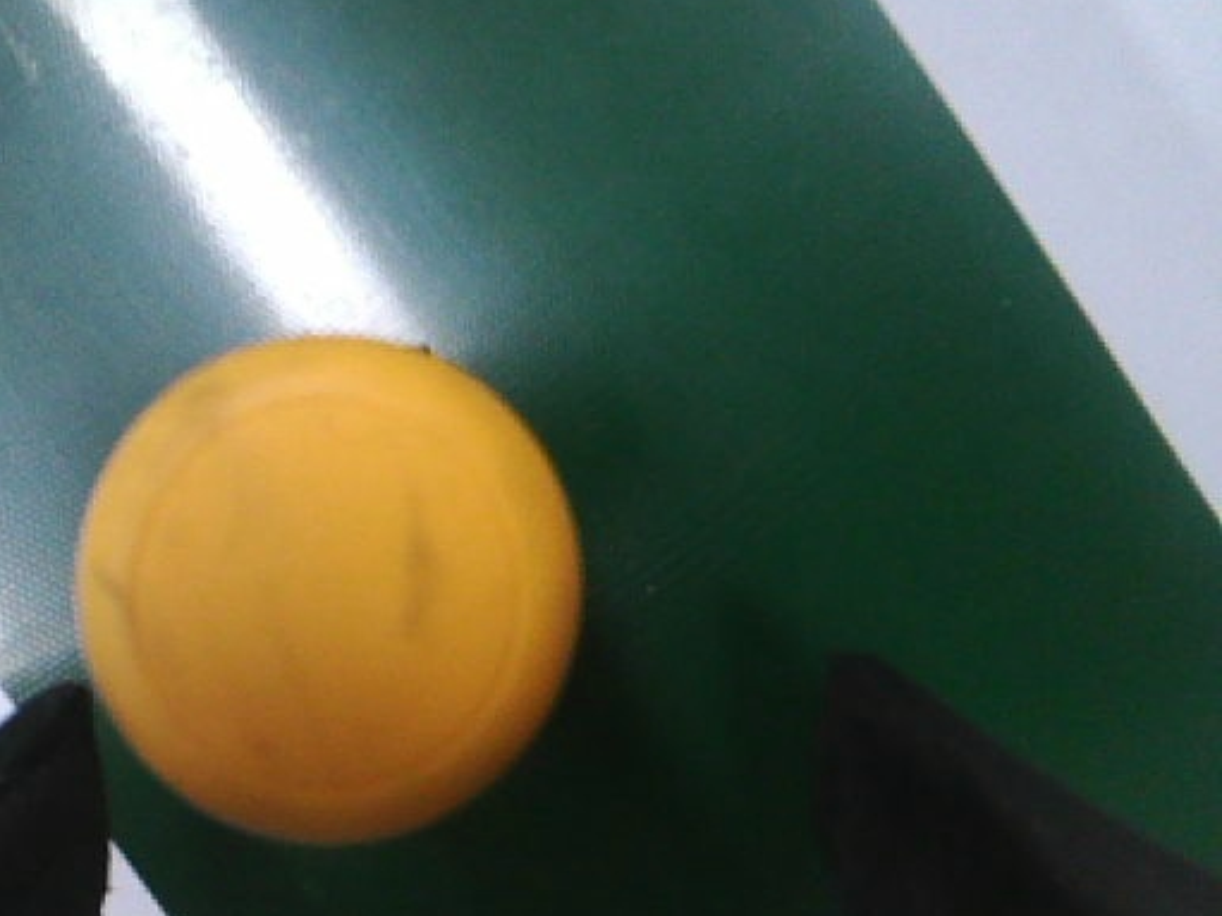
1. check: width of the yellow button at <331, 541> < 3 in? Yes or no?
Yes.
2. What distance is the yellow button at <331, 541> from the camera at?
~10.5 cm.
